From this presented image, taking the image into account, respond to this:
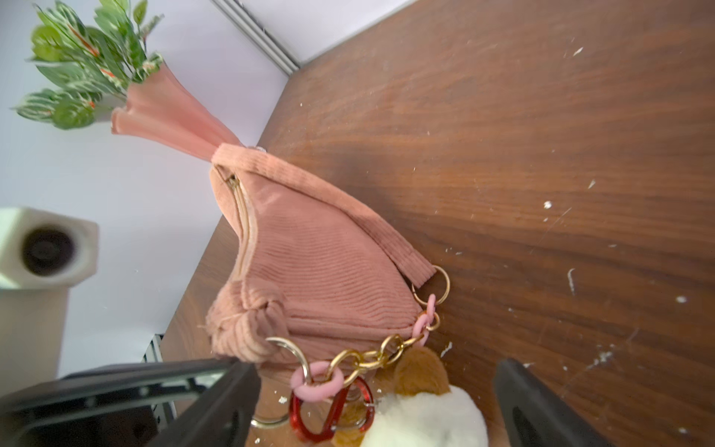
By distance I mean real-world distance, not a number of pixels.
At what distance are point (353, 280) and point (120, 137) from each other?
2.133 ft

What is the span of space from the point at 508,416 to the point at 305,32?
29.39 inches

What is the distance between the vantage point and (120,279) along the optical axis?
0.547 metres

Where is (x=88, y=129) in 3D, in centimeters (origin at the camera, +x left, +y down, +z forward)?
(55.1, -17.3, 48.9)

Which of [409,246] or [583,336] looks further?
[409,246]

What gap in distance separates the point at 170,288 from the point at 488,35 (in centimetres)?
78.4

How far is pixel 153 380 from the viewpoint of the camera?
0.313 feet

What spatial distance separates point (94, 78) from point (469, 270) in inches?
24.62

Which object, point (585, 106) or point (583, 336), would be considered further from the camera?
point (585, 106)

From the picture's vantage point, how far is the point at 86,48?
378 millimetres

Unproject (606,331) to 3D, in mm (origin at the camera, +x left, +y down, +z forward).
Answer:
(-130, 55, 137)

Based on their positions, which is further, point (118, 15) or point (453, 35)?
point (118, 15)

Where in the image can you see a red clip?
(332, 410)

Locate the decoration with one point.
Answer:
(425, 422)

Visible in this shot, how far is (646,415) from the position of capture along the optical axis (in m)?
0.117

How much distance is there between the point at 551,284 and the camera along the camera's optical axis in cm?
16.1

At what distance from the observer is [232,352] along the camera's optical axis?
0.115 meters

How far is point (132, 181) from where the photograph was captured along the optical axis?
542mm

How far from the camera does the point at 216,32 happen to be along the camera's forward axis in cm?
61.9
